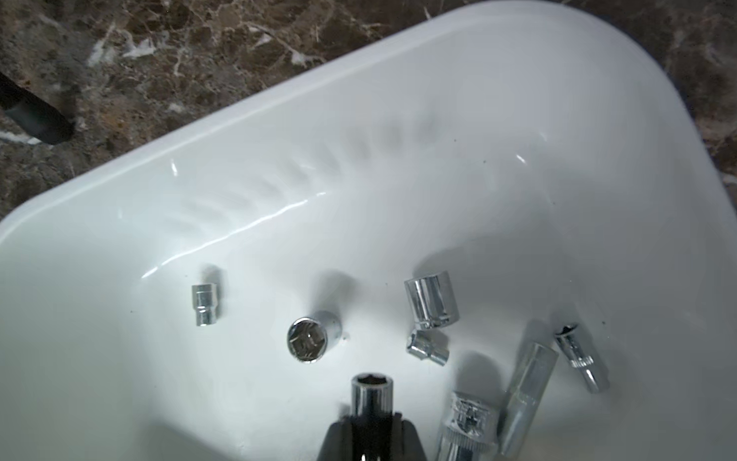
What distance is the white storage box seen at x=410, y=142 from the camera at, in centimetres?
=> 15.1
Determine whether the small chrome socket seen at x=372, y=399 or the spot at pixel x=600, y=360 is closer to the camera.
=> small chrome socket seen at x=372, y=399
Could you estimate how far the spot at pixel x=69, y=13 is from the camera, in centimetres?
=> 20.4
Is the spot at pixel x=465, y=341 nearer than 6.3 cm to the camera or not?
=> no
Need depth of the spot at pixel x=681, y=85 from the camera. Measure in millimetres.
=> 153
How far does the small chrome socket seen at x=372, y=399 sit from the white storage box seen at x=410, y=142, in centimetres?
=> 10.2
